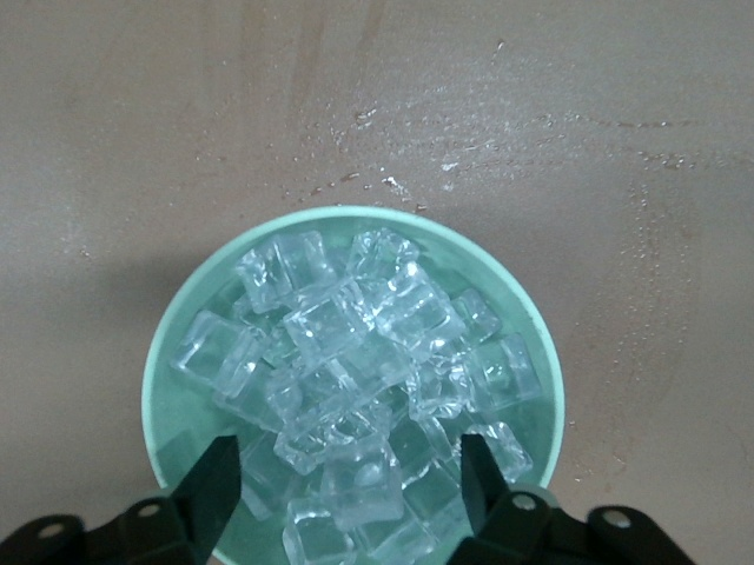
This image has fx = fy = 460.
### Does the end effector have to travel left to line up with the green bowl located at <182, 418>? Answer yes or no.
Yes.

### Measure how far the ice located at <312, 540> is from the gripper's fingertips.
3.4 cm.

